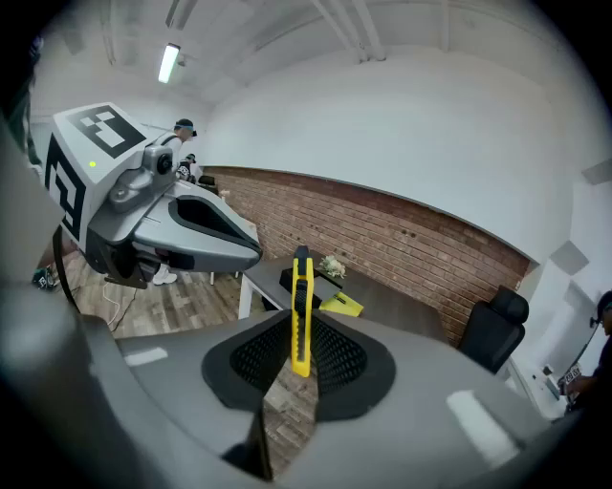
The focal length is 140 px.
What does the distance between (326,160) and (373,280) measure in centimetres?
106.7

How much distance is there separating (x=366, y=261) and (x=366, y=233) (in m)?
0.229

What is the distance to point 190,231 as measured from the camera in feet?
0.304

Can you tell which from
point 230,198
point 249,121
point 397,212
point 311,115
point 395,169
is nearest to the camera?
point 395,169

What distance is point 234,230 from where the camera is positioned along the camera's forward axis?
124 millimetres

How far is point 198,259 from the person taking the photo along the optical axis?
9.2 centimetres

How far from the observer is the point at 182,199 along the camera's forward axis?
10.7 centimetres

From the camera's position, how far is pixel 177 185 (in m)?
0.112

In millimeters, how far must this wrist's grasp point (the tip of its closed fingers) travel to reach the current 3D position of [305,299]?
11

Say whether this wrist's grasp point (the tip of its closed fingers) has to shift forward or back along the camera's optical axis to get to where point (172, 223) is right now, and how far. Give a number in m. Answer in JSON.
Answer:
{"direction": "back", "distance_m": 0.020}

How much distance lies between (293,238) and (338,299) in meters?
0.953

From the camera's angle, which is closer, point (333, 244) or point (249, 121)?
point (333, 244)

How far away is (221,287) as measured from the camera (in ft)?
4.858

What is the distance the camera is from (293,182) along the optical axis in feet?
4.964

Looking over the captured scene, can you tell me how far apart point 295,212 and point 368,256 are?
2.761 ft

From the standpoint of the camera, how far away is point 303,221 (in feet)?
4.815

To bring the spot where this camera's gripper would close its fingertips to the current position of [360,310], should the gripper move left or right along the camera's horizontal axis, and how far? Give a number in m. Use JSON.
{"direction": "right", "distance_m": 0.272}

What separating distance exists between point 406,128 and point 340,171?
1.975 feet

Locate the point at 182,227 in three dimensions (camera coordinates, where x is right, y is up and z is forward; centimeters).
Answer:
(-9.1, 0.9, 9.0)

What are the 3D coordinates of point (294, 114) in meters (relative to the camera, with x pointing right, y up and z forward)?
(-0.112, 1.363, 1.273)

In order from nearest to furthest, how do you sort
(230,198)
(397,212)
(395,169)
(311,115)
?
(395,169) → (397,212) → (311,115) → (230,198)

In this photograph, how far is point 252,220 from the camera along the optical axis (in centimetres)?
193.2

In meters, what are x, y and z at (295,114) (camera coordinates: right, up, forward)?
(-0.090, 1.348, 1.259)

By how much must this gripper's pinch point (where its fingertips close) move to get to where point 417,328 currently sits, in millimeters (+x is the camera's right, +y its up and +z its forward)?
(627, -430, 499)

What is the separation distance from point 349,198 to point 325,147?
1.609 ft

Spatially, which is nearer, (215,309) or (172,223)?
(172,223)
